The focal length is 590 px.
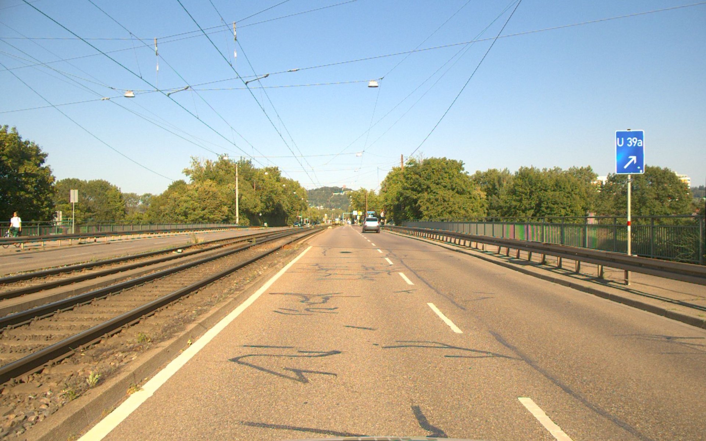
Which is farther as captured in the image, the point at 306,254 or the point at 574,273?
the point at 306,254

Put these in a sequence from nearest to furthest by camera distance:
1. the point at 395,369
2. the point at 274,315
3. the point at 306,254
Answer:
the point at 395,369 < the point at 274,315 < the point at 306,254

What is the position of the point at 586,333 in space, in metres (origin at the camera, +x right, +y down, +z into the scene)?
(3.10, 1.51, 8.07)

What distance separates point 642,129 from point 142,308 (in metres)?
10.7

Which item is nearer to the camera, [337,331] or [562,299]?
[337,331]

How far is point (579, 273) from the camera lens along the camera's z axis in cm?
1508

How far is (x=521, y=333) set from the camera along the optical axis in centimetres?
811

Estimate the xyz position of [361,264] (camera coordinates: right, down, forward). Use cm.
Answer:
(8, 149, 1940)

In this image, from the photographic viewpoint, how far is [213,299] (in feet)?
33.5

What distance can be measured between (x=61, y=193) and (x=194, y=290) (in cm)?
3607

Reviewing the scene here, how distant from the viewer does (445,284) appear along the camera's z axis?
14.1m

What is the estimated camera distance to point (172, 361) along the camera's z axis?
20.8 ft

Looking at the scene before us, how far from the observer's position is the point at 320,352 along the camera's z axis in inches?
270

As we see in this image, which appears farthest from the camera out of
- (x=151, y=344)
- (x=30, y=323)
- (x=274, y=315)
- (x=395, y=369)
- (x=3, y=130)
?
(x=3, y=130)

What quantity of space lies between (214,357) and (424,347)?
8.12ft

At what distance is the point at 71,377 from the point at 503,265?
1519 centimetres

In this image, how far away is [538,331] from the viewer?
8300mm

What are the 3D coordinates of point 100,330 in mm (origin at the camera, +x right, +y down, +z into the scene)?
(-3447, 1444, 7936)

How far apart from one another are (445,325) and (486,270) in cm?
916

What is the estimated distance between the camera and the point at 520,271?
679 inches

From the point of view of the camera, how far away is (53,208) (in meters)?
41.9

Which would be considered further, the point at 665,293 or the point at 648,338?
the point at 665,293

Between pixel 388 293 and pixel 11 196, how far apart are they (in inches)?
1375
